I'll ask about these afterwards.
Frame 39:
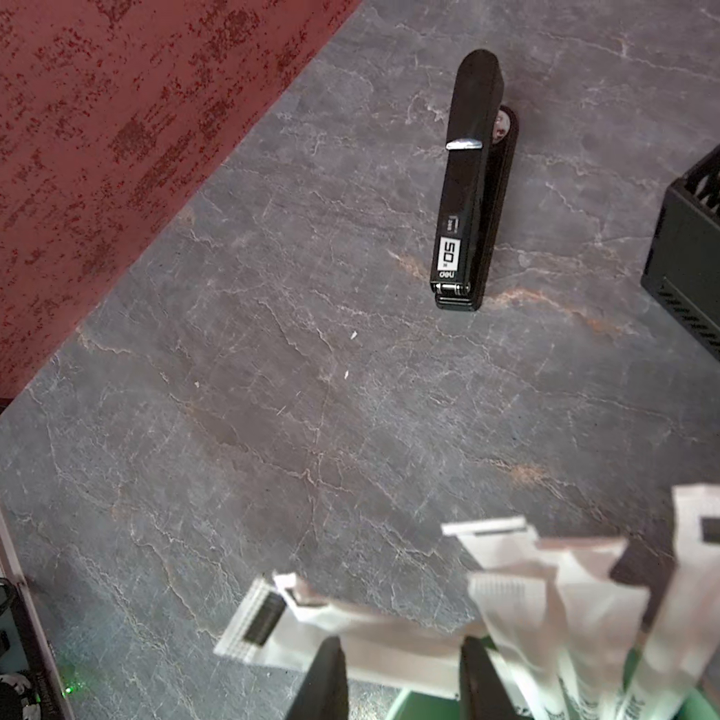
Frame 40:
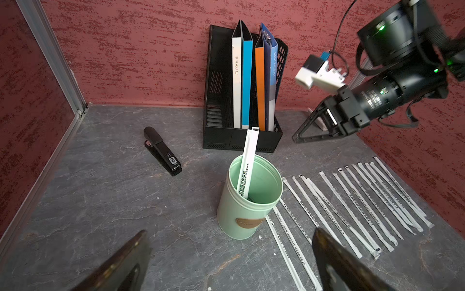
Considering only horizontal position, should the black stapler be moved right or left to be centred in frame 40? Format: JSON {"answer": "right"}
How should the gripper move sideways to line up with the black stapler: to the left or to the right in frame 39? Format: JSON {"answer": "right"}
